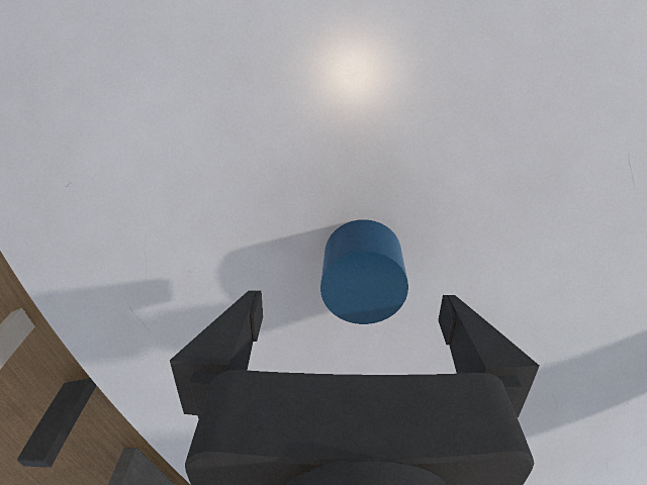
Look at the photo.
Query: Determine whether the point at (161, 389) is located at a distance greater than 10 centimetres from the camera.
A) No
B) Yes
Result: B) Yes
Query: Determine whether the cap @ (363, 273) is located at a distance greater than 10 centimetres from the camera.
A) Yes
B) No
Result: A) Yes
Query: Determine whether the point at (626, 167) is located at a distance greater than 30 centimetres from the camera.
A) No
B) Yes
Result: A) No
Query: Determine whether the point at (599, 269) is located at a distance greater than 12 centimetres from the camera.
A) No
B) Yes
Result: B) Yes
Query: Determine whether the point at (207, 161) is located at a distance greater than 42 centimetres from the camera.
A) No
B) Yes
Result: A) No
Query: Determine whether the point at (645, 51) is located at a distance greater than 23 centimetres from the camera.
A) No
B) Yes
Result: A) No
